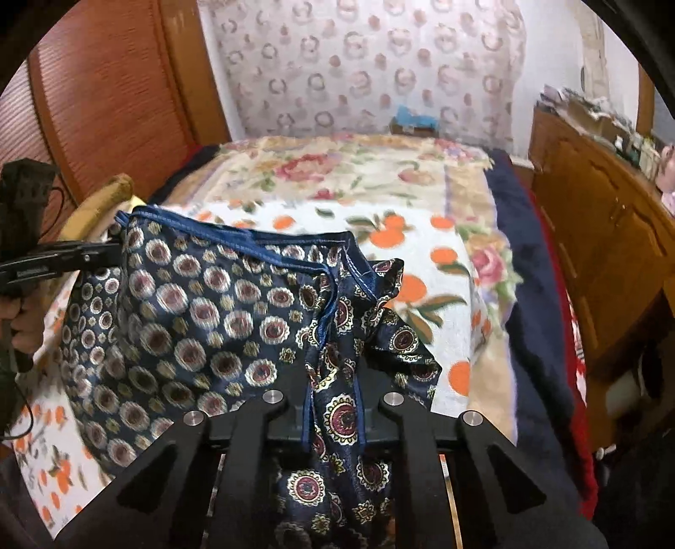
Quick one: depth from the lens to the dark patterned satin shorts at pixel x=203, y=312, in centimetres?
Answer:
Its depth is about 13.5 centimetres.
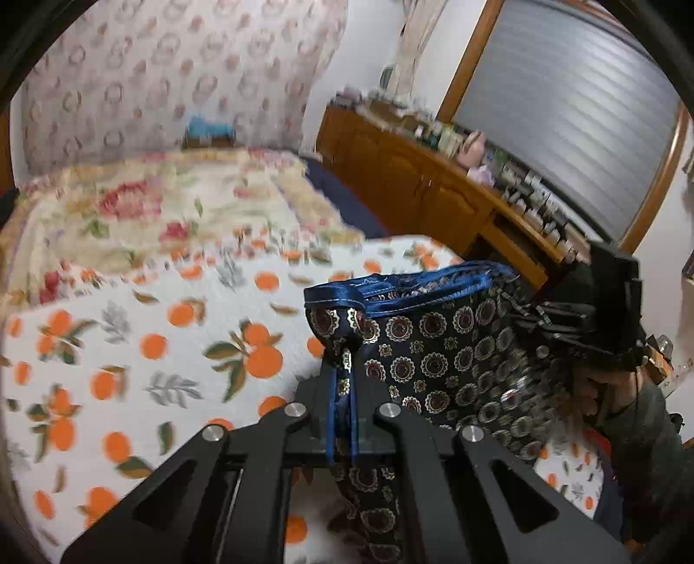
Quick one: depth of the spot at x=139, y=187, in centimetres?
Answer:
Its depth is about 67.8 centimetres.
